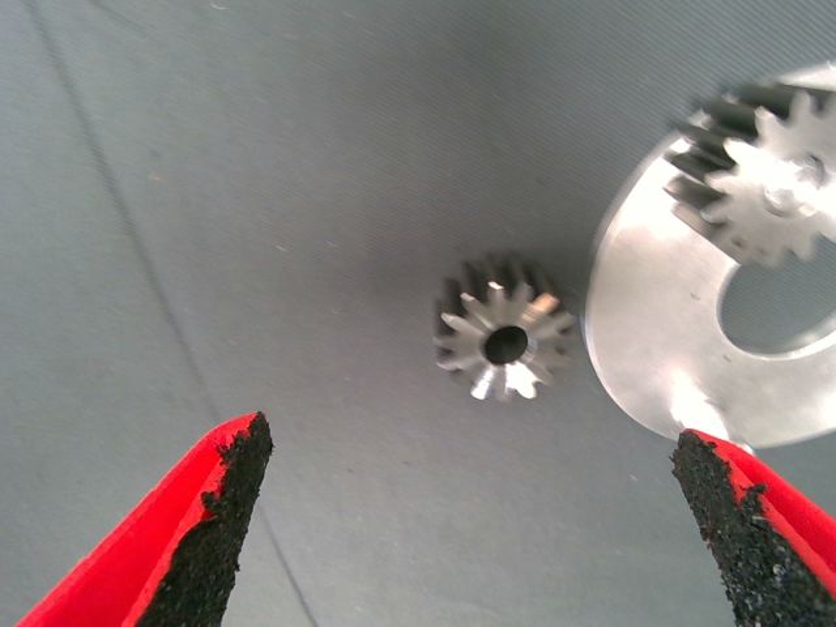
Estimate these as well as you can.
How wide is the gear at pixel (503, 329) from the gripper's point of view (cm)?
4
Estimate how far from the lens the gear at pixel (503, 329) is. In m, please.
0.16
